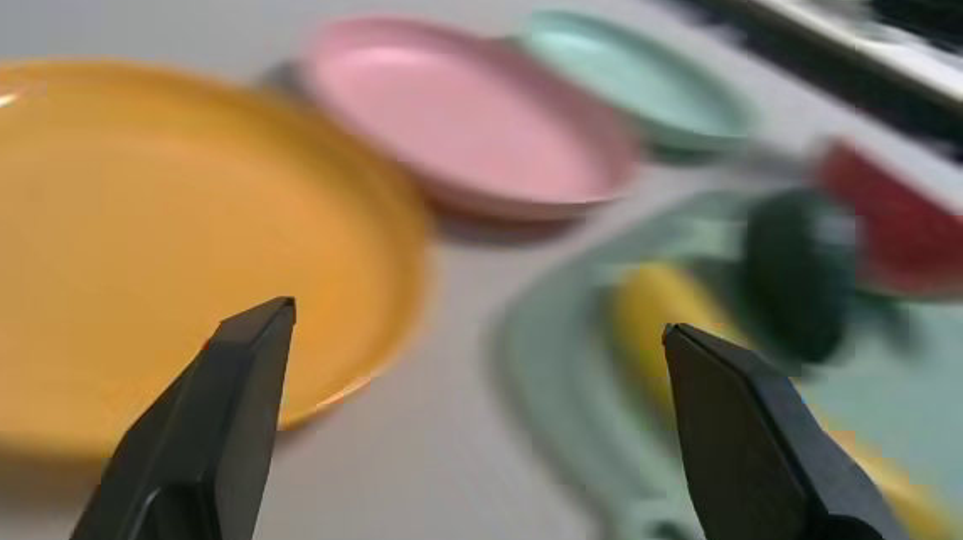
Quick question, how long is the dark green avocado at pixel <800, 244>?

approximately 8.0 cm

